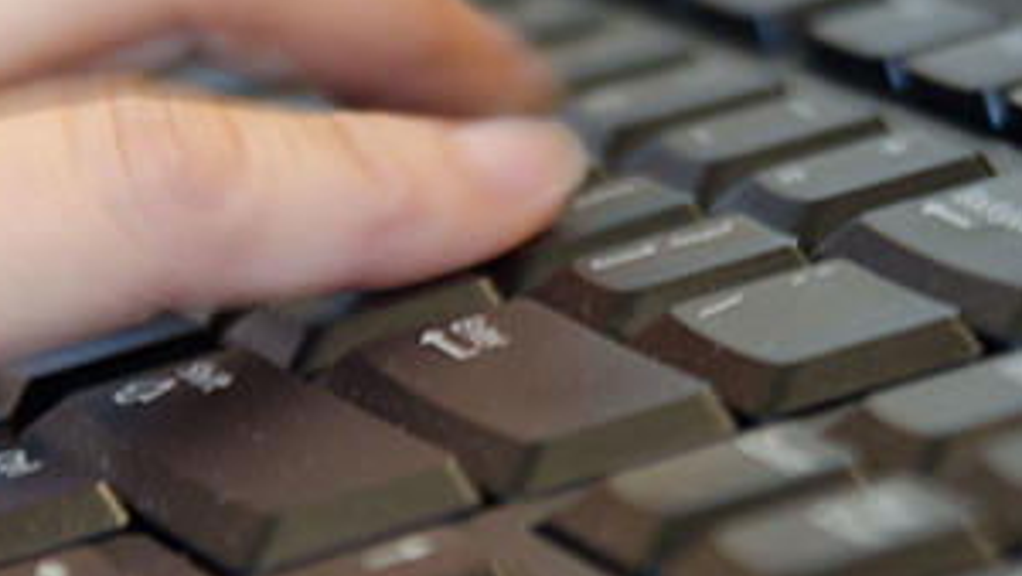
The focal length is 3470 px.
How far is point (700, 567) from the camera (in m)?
0.21
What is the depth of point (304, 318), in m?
0.26
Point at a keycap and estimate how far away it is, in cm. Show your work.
Location: (253, 461)
Opposite edges: (32, 427), (475, 506)
Apparent size = sqrt((475 - 32)**2 + (506 - 427)**2) = 450 px
Actual size ~ 3.0 cm
Distance = focal length * actual size / apparent size = 3470 * 3.0 / 450 = 23.1 cm
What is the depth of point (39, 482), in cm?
23.6
